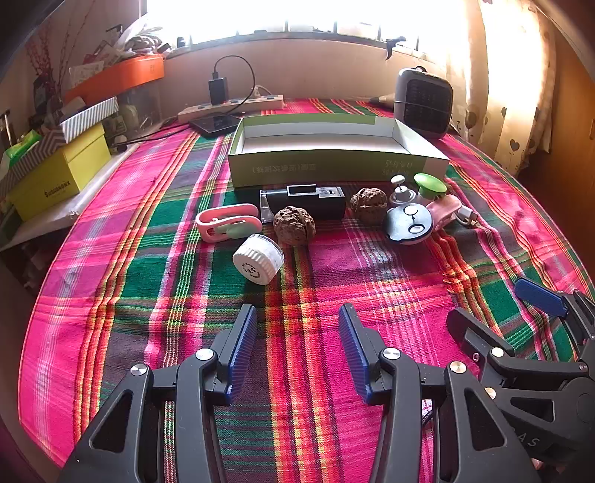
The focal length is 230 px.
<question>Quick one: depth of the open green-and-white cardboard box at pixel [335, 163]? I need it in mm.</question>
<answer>The z-distance from the camera to the open green-and-white cardboard box at pixel [335, 163] is 202 millimeters.</answer>
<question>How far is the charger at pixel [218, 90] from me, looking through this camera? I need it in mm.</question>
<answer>From where the picture was taken, the charger at pixel [218, 90] is about 409 millimeters away.</answer>
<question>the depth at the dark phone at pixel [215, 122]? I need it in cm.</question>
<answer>The dark phone at pixel [215, 122] lies at roughly 35.5 centimeters from the camera.</answer>
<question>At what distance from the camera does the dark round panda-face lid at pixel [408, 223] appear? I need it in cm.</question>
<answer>Along the camera's viewing axis, the dark round panda-face lid at pixel [408, 223] is 15.4 centimeters out.</answer>
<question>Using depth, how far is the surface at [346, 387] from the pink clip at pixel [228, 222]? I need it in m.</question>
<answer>The surface at [346, 387] and the pink clip at pixel [228, 222] are 0.130 meters apart.</answer>
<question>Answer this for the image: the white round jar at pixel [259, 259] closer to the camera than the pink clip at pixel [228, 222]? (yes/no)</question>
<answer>Yes.</answer>
